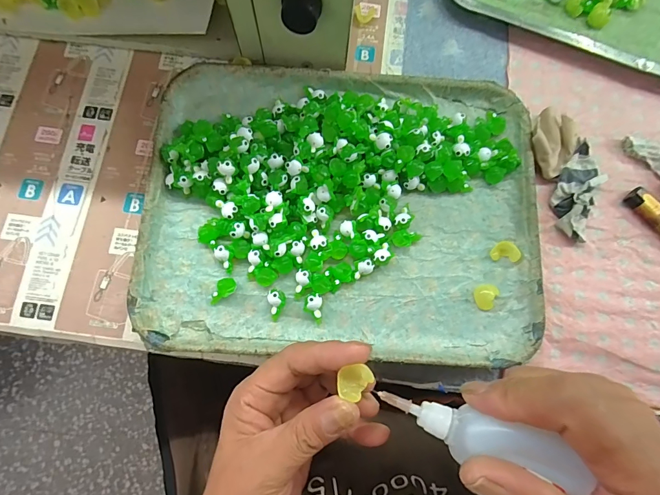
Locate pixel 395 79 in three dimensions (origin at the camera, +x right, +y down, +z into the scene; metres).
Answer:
(0.062, -0.160, 0.346)

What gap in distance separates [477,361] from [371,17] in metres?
0.352

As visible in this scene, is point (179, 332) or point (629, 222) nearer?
point (179, 332)

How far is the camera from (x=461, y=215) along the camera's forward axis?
1.111ft

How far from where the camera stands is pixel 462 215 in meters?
0.339

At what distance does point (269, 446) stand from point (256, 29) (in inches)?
13.07

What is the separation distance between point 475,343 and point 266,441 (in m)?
0.193

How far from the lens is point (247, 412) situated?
0.719 feet

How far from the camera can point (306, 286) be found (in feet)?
1.022

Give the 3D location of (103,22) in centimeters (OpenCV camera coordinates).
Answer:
(-22.2, -22.1, 35.9)

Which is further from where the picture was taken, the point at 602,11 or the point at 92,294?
the point at 602,11

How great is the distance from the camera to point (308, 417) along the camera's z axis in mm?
203

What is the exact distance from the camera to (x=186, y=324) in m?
0.308

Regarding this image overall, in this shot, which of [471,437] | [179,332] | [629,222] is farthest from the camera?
[629,222]

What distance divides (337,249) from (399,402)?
0.475 ft

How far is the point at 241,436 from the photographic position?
0.215 metres

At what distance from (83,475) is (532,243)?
3.960 feet

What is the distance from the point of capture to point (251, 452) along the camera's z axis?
0.673 ft

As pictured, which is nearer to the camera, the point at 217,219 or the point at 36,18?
the point at 217,219

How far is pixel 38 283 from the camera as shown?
31.8 centimetres

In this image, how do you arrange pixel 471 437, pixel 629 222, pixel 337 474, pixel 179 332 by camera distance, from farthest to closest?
pixel 629 222
pixel 179 332
pixel 337 474
pixel 471 437

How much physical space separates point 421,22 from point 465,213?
0.216m

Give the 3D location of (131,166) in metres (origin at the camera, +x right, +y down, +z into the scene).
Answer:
(-0.187, -0.077, 0.345)
